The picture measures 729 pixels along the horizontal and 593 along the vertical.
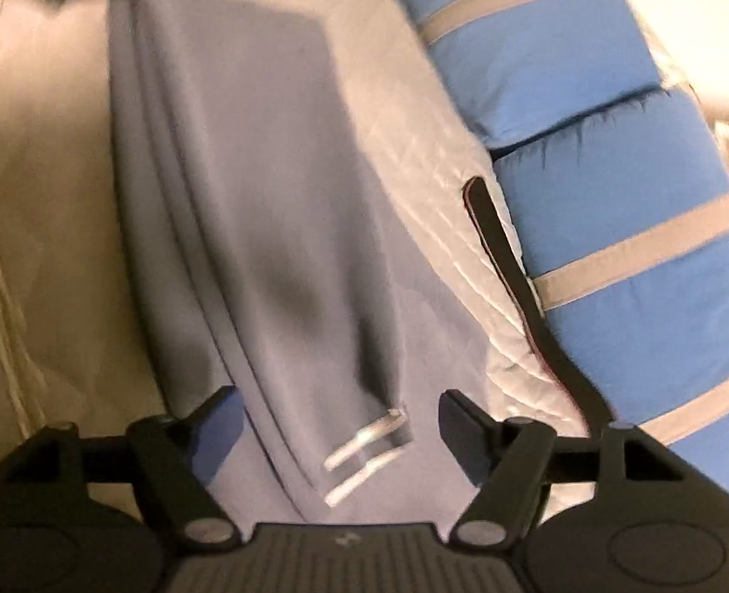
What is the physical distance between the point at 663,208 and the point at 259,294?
50.7 cm

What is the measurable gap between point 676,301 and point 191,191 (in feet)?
1.743

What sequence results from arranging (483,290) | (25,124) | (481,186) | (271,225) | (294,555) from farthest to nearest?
(481,186)
(483,290)
(271,225)
(25,124)
(294,555)

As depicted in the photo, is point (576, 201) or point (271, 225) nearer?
point (271, 225)

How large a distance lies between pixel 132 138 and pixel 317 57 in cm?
16.9

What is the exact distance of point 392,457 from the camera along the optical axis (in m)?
0.225

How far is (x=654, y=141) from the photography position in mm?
479

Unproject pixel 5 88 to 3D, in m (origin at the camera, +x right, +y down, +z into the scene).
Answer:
(-0.161, -0.094, 0.146)

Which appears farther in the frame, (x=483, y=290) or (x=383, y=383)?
(x=483, y=290)

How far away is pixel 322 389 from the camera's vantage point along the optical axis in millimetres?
208

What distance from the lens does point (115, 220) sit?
17.4cm

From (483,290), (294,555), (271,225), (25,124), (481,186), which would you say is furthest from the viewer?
(481,186)

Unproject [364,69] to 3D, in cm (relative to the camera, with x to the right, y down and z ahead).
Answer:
(0.1, -21.2, 39.6)

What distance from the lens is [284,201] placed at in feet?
0.759

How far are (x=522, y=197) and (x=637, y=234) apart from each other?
15.4 centimetres

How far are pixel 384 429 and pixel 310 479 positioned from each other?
0.048 metres

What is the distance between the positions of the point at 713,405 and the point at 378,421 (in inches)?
19.08

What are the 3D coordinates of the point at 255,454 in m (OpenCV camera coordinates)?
(-0.044, 0.064, 0.177)

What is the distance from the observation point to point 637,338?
0.482 m

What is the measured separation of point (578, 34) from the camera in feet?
1.657

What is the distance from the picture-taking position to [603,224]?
0.501m

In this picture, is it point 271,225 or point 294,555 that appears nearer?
point 294,555

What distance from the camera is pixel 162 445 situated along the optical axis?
7.8 cm
